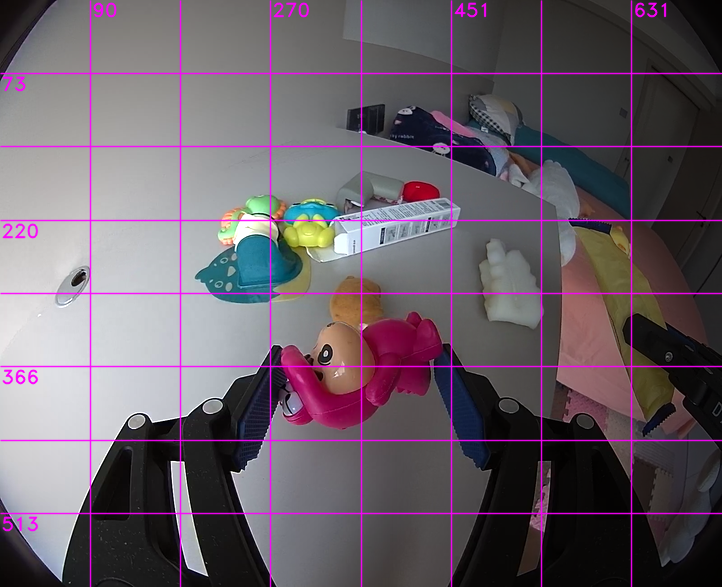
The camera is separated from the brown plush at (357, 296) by 7.4 in.
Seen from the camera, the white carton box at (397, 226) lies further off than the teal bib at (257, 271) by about 1.9 in.
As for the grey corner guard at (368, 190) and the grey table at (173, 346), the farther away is the grey corner guard.
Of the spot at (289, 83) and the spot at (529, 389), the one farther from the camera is the spot at (289, 83).
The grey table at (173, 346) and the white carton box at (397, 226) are 8.8 in apart.
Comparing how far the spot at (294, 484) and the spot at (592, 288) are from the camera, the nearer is the spot at (294, 484).
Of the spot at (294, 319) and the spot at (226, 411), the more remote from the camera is the spot at (294, 319).
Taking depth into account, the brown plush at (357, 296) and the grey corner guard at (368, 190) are 6.1 in apart.
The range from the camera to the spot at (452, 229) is 12.1 in.
